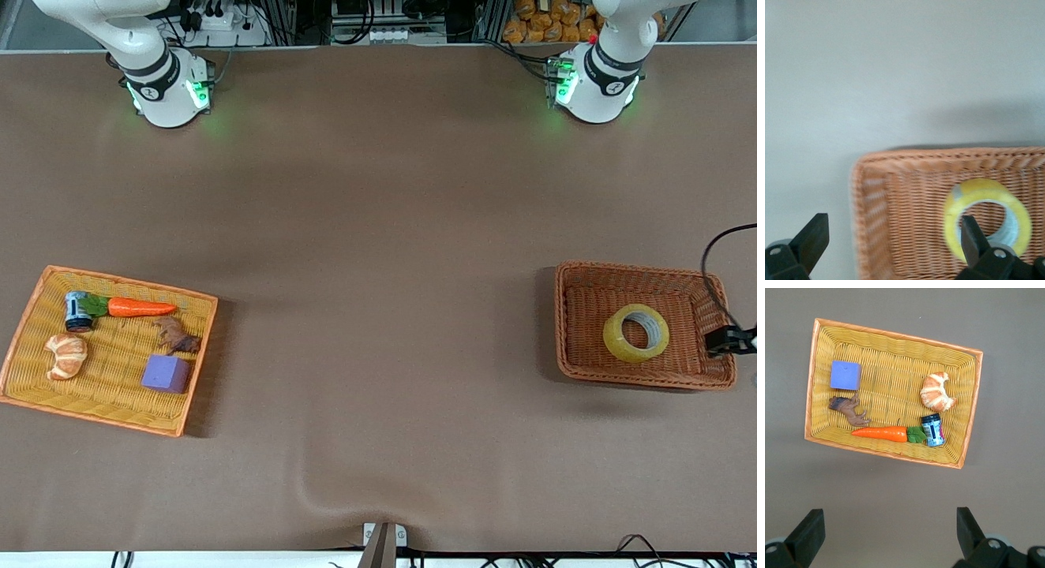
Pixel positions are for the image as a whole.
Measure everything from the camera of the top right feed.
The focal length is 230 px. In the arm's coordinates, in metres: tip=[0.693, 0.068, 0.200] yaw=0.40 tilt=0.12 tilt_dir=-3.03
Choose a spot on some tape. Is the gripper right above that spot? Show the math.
Tape: at (1013, 210)
Spot straight below the gripper: (917, 175)
Error right in the picture ≈ 0.129 m
Error up in the picture ≈ -0.037 m
Picture right, in the arm's axes = (cos(yaw), sin(yaw)) = (cos(0.40), sin(0.40)) = (0.921, 0.389)
Picture up, in the arm's axes = (-sin(yaw), cos(yaw)) = (-0.389, 0.921)
Move = error right × picture right + error up × picture up = 0.129 × (0.921, 0.389) + (-0.037) × (-0.389, 0.921) = (0.133, 0.016) m
Goal = tip + move = (0.693, 0.068) + (0.133, 0.016) = (0.826, 0.084) m
Length of the move = √(0.133² + 0.016²) = 0.134 m
Lined up (within 0.02 m)? 0.134 ≥ 0.02, so no
